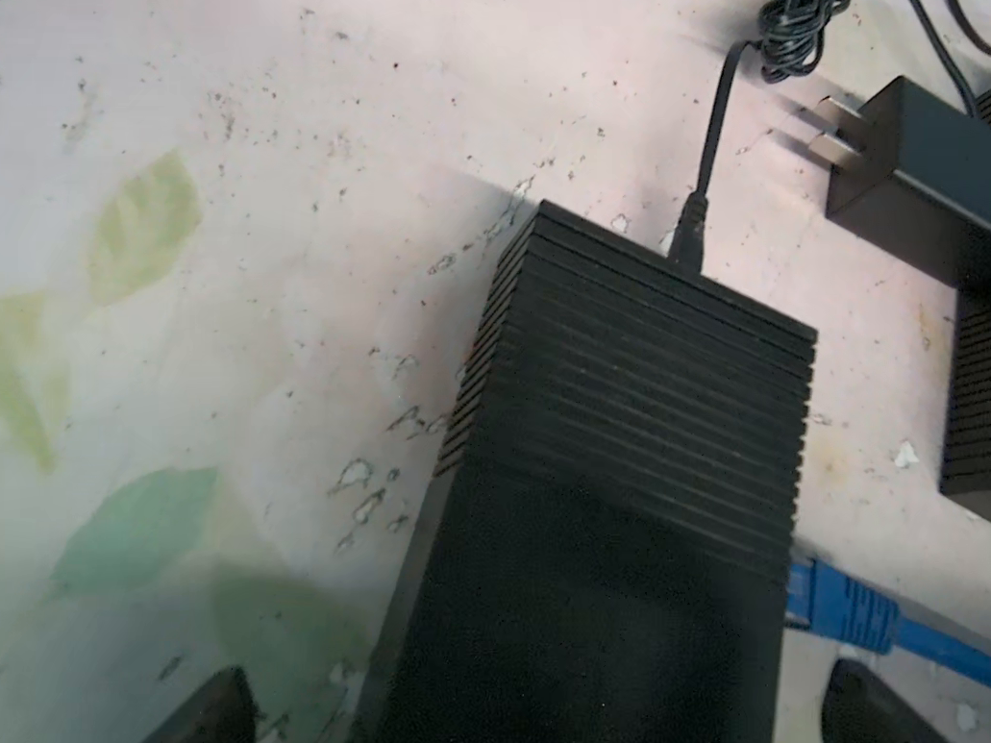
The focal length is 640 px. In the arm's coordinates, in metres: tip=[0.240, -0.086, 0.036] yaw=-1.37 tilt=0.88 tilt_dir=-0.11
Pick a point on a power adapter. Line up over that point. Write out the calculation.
Power adapter: pixel (934, 176)
Spot straight below the gripper: (517, 689)
Gap right in the picture ~ 0.115 m
Gap up in the picture ~ 0.106 m
Picture right, in the arm's axes = (cos(yaw), sin(yaw)) = (cos(-1.37), sin(-1.37)) = (0.199, -0.980)
Picture up, in the arm's axes = (-sin(yaw), cos(yaw)) = (0.980, 0.199)
Move = gap right * picture right + gap up * picture up = 0.115 * (0.199, -0.980) + 0.106 * (0.980, 0.199) = (0.127, -0.092) m
New position = tip + move = (0.240, -0.086) + (0.127, -0.092) = (0.367, -0.178) m
Length of the move = sqrt(0.127**2 + (-0.092)**2) = 0.157 m
Lined up to begin with (within 0.02 m)? 0.157 >= 0.02, so no
